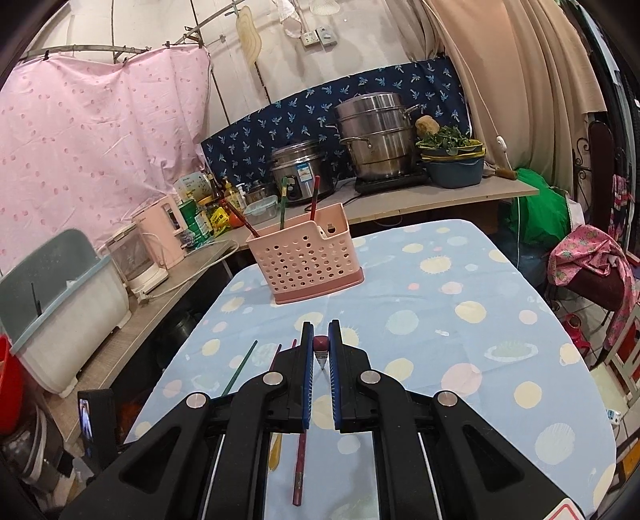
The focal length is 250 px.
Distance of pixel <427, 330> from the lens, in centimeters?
31.2 centimeters
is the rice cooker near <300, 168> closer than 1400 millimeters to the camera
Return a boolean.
true
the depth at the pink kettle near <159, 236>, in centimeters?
74.7 centimeters
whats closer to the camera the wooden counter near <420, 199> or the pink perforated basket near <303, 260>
the pink perforated basket
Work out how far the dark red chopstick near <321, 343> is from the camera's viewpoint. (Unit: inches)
4.3 inches
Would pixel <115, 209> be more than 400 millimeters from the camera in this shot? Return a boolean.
true
